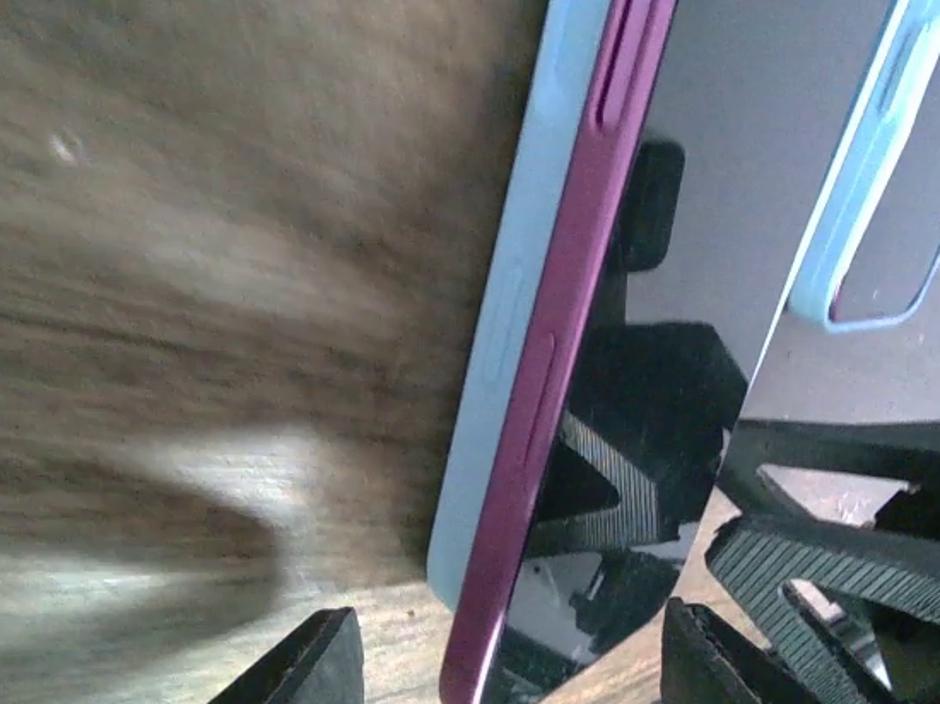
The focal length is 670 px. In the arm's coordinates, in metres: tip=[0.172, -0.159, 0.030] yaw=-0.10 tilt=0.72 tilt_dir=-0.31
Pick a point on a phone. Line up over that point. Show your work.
Phone: pixel (723, 94)
Going straight down, the gripper lands at: (511, 644)
Gap right in the image: about 0.039 m
Gap up in the image: about 0.067 m
Image right, in the arm's axes = (cos(yaw), sin(yaw)) = (cos(-0.10), sin(-0.10)) = (0.995, -0.100)
Image up, in the arm's axes = (-sin(yaw), cos(yaw)) = (0.100, 0.995)
Move = gap right * image right + gap up * image up = 0.039 * (0.995, -0.100) + 0.067 * (0.100, 0.995) = (0.046, 0.063) m
New position = tip + move = (0.172, -0.159) + (0.046, 0.063) = (0.218, -0.096) m
Distance to move = sqrt(0.046^2 + 0.063^2) = 0.078 m
Lined up before moving (within 0.02 m)? 0.078 >= 0.02, so no
